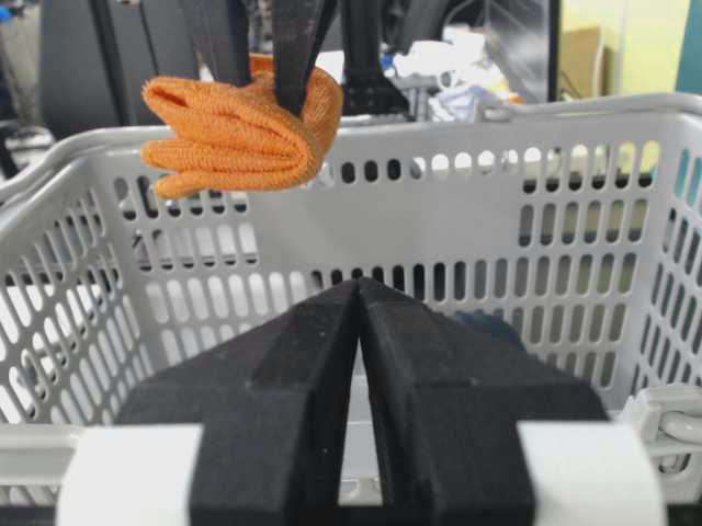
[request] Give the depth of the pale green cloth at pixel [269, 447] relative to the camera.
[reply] I can't find the pale green cloth in this picture.
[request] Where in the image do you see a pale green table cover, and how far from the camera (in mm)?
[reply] I don't see the pale green table cover anywhere in the frame.
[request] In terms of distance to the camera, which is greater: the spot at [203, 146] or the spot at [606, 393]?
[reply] the spot at [606, 393]
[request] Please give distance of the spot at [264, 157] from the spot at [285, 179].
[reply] around 9 mm
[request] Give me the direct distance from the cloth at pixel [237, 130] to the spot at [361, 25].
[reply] around 596 mm
